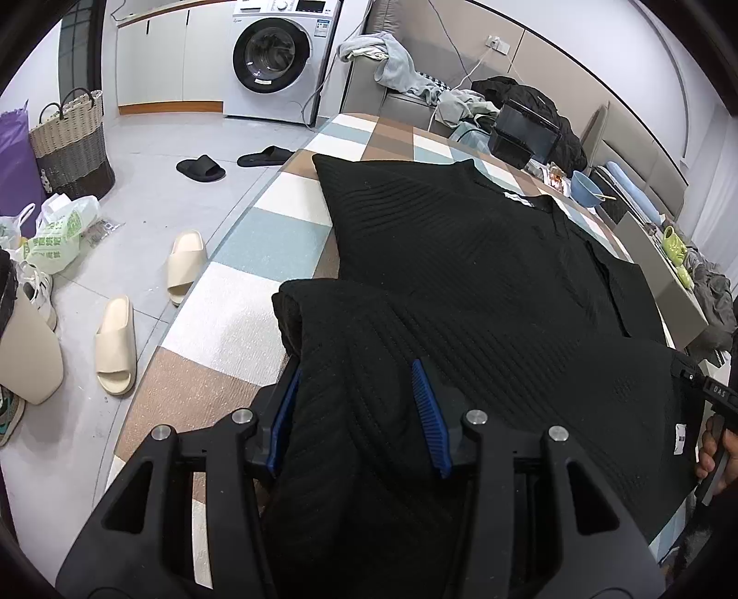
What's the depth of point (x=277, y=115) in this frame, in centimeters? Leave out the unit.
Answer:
183.1
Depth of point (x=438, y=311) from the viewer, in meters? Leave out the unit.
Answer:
0.168
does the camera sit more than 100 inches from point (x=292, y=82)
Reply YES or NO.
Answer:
NO
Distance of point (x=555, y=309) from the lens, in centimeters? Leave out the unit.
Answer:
20.9
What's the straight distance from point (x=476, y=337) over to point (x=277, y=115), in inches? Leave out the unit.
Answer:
89.3
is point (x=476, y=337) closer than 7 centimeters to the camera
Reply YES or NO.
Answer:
NO
